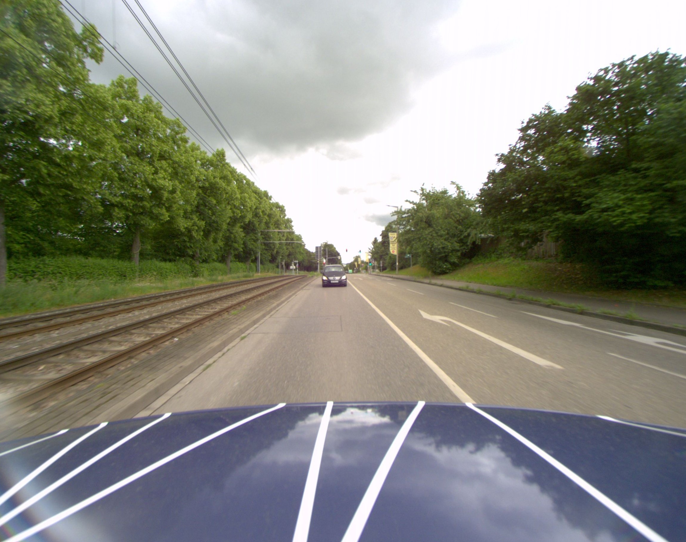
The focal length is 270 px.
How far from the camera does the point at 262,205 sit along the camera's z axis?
40803mm

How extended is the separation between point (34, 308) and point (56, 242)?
620cm

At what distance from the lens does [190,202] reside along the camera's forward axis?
22.3 metres

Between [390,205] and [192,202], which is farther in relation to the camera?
[390,205]

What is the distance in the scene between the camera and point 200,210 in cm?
2443

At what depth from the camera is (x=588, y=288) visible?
12477 millimetres

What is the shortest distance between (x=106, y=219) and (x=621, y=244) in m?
25.9

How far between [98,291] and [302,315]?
430 inches

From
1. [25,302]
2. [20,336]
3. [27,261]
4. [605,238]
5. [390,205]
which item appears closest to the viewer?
[20,336]

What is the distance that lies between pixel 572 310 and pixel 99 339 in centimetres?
1311

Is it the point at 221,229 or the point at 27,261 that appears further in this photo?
the point at 221,229

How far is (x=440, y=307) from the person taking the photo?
10.0 meters

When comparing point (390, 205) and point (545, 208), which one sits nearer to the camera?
point (545, 208)

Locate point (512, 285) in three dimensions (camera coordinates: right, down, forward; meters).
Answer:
(9.72, 0.85, 16.16)

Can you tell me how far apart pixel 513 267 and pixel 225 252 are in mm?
29646

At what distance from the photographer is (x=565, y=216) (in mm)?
10308

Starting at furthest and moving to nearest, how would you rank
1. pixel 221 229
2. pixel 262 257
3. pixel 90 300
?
pixel 262 257 > pixel 221 229 > pixel 90 300

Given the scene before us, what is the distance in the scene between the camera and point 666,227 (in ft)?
24.3

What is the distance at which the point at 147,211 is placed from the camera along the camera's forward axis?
1651cm

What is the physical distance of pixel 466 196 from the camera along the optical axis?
93.0 ft

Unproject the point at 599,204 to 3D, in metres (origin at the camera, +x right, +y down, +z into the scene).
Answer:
(7.68, -2.00, 8.47)

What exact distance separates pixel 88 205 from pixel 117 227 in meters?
7.28

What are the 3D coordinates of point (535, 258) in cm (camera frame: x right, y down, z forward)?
(1341, -90, 1961)
